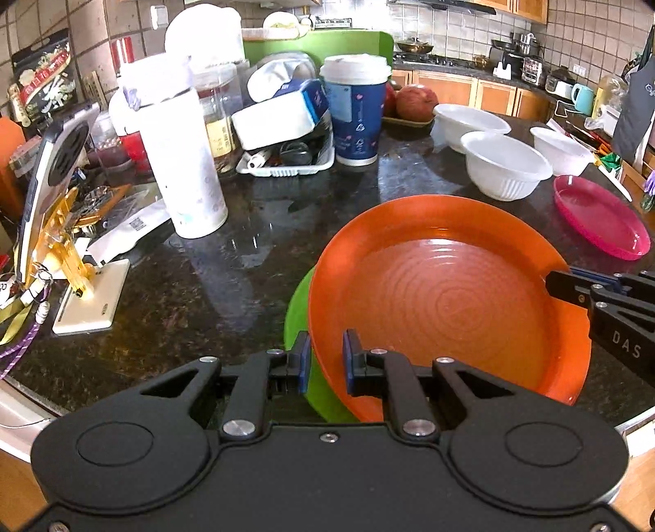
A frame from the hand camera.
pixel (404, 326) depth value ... 18.0 cm
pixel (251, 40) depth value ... 52.5 cm
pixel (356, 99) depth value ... 33.3 cm
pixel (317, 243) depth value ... 30.0 cm
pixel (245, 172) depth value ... 37.3 cm
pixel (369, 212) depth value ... 21.2 cm
